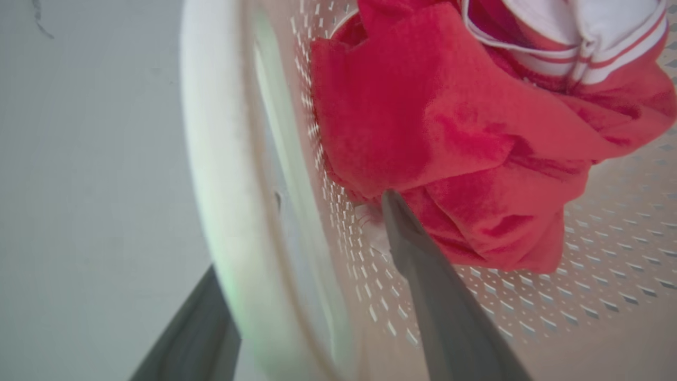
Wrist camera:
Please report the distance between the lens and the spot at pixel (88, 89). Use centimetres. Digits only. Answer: 21.4
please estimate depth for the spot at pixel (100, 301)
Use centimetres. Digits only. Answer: 26.1
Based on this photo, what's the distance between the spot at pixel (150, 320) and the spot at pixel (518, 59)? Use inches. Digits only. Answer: 15.2
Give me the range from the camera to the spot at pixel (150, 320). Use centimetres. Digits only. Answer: 26.4
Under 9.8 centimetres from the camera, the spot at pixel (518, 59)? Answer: No
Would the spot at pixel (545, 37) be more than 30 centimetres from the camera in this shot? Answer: No
